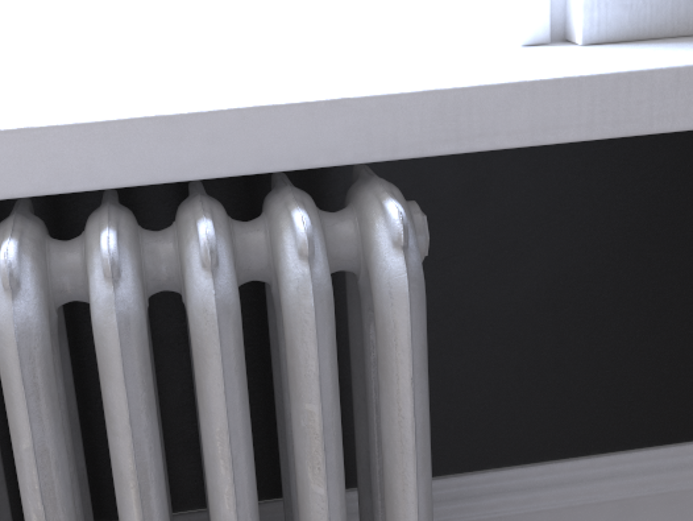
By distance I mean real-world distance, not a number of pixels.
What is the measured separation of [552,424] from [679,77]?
1.96 feet

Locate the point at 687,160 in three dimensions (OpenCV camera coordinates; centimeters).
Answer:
(43, -13, 150)

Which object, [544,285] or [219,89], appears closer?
[219,89]

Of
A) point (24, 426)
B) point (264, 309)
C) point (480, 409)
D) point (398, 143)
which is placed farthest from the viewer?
point (480, 409)

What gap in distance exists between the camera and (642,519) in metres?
1.63

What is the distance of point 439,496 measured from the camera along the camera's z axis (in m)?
1.58

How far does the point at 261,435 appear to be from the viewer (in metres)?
1.51

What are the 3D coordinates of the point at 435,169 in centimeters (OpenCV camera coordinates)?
(11, -11, 144)

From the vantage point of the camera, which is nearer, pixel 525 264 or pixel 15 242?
pixel 15 242

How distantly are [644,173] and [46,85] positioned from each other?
748mm

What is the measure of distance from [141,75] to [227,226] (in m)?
0.26

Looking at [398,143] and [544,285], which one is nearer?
[398,143]

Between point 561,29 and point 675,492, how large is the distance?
0.69 meters

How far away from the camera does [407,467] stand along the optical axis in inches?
44.2

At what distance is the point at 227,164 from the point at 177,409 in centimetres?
49

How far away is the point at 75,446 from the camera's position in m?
1.26

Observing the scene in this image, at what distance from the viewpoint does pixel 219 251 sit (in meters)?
1.06

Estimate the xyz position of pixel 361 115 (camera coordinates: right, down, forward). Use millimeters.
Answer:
(14, -136, 1099)

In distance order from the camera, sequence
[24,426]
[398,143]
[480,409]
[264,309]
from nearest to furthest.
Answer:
[24,426] < [398,143] < [264,309] < [480,409]

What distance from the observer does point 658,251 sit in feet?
5.03

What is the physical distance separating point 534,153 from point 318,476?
0.55m

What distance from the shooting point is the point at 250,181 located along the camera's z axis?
141 cm

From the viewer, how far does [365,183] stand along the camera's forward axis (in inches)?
45.5
